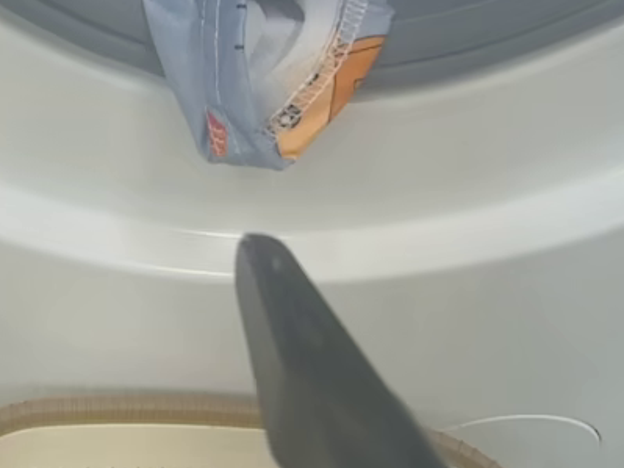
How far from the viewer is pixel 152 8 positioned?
9.09 inches

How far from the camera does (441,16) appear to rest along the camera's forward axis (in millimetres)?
252

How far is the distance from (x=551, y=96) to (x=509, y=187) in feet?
0.133

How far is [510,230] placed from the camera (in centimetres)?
32.0

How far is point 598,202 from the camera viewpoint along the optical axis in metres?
0.315

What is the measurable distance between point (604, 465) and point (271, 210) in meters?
0.283

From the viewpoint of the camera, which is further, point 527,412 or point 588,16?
point 527,412

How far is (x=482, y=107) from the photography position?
28.7 cm

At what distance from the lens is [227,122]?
0.238 m

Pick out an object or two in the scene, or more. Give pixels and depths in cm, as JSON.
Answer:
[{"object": "draped garment", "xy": [263, 0], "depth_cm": 25.0}]

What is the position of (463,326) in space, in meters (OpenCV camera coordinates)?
(0.060, 0.038, 0.358)

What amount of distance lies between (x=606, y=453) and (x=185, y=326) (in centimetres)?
26.1

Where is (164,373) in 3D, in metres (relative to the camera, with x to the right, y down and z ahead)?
(-0.065, 0.063, 0.353)

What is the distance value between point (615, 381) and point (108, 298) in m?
0.244

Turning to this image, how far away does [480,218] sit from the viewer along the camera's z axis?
0.318m

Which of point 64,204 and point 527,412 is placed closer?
point 64,204

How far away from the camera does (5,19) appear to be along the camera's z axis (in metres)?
0.221
